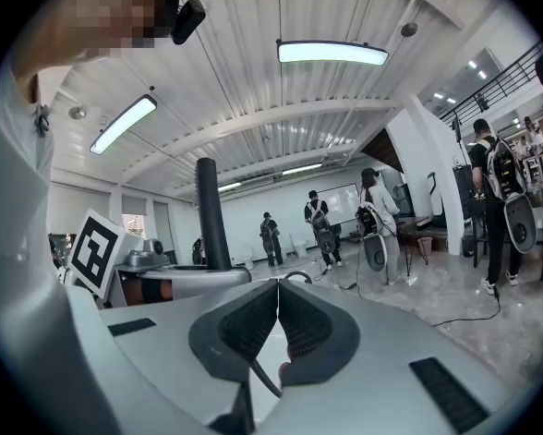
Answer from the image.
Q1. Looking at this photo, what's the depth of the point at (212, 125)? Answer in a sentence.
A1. In camera coordinates, the point at (212, 125) has a depth of 183.0 centimetres.

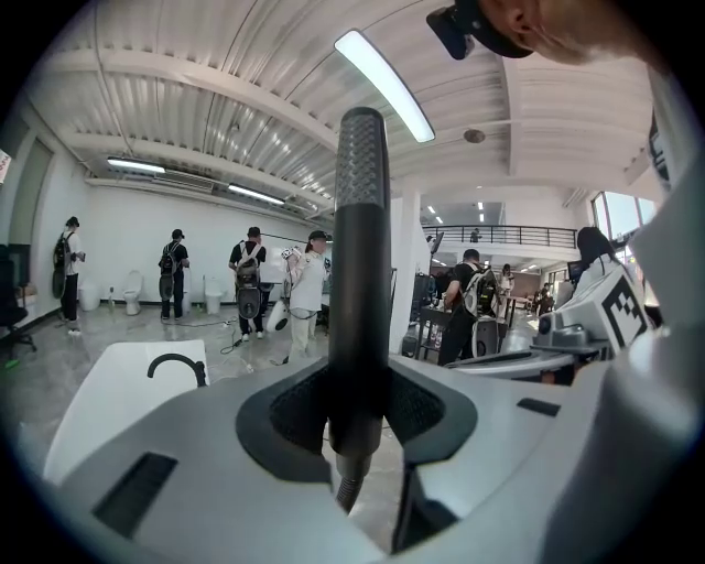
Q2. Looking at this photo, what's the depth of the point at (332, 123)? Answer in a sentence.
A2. In camera coordinates, the point at (332, 123) has a depth of 152.1 centimetres.

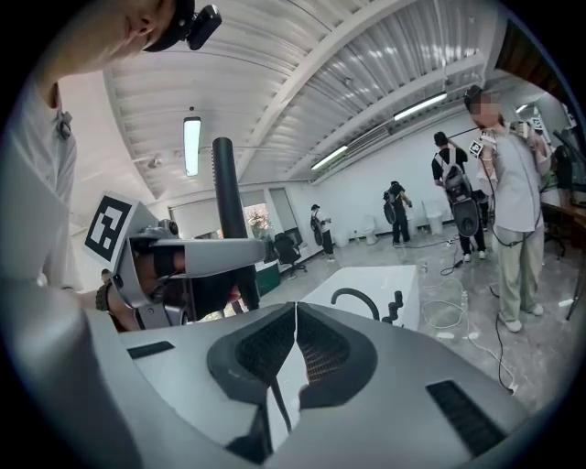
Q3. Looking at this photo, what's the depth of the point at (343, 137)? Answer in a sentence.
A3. In camera coordinates, the point at (343, 137) has a depth of 288.9 centimetres.

